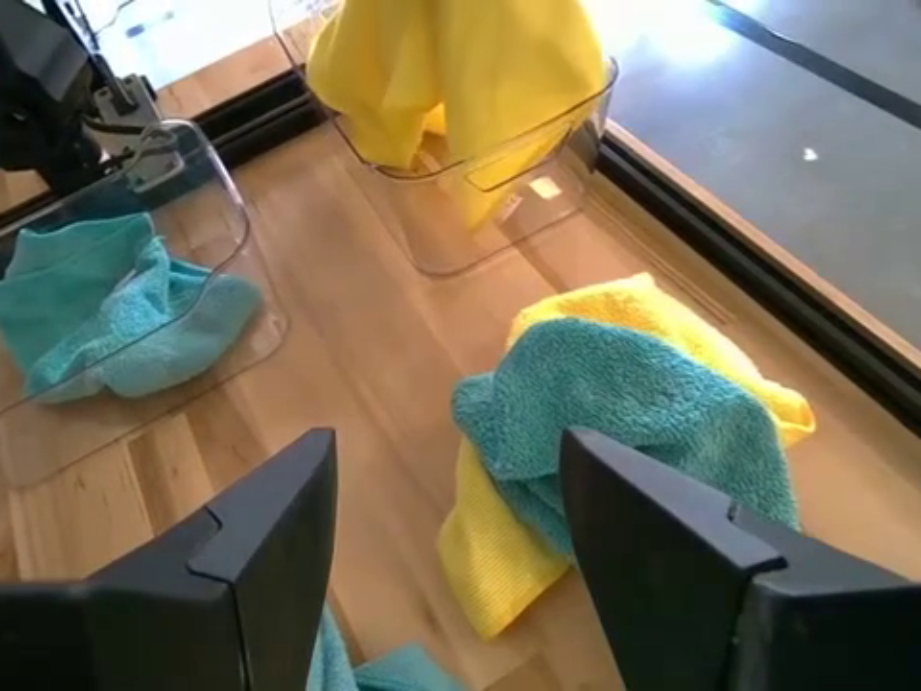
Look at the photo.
What's the distance between the gripper's fingertips and the blue towel at x=411, y=661?
Options: 45 centimetres | 24 centimetres | 13 centimetres | 83 centimetres

24 centimetres

How far forward until the jaws are level with the teal towel at x=116, y=317?
Options: 52 centimetres | 31 centimetres

31 centimetres

Next target the bright yellow microfiber towel at x=499, y=563: what gripper-frame move gets the fingertips there?
Options: 4 centimetres left, 16 centimetres down and 17 centimetres forward | 4 centimetres left, 16 centimetres up and 17 centimetres forward | 4 centimetres right, 16 centimetres up and 17 centimetres forward | 4 centimetres right, 16 centimetres down and 17 centimetres forward

4 centimetres right, 16 centimetres down and 17 centimetres forward

does the gripper need to shift left to line up with the teal towel at x=116, y=317
Options: Yes | No

Yes

